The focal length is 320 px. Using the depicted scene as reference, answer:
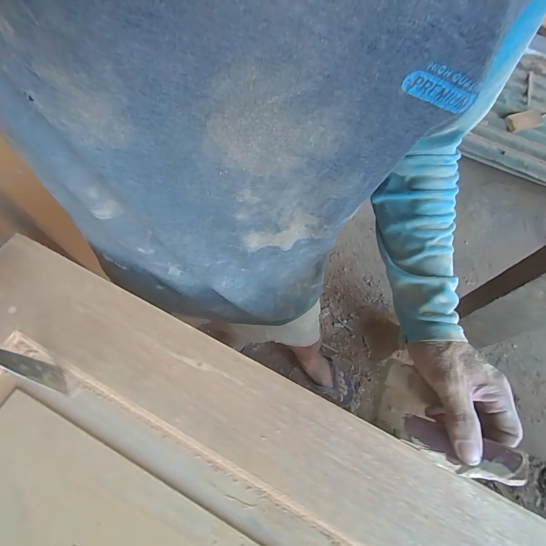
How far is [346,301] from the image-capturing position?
52.82 inches

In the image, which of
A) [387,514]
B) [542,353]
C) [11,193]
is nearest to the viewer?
[387,514]

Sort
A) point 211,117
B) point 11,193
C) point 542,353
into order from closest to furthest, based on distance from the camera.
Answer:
1. point 211,117
2. point 11,193
3. point 542,353

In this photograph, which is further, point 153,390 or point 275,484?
point 153,390

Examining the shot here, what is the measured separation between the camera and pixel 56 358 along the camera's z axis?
34.2 cm

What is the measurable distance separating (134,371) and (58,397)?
0.260 feet

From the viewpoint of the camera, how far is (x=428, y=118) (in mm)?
177

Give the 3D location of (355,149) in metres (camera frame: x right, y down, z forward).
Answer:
(0.053, -0.079, 0.203)

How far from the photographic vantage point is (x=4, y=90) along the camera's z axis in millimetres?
204

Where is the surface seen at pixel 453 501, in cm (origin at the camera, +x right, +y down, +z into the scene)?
(17.1, 21.6, 29.8)

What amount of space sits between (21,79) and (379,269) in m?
1.358

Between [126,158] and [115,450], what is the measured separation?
277 mm

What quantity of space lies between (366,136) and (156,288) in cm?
38.9

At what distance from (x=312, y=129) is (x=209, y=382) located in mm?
264

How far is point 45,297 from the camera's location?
0.365 meters

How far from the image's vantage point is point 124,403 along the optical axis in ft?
1.069

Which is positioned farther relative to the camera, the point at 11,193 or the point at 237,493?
the point at 11,193

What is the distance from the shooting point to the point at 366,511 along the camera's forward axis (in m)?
0.291

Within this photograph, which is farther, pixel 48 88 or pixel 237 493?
pixel 237 493

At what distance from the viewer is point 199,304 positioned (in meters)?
0.506

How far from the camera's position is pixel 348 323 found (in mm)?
1295

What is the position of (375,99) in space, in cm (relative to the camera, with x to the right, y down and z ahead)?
(5.4, -9.2, 16.8)

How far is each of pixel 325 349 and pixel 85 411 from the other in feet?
3.216
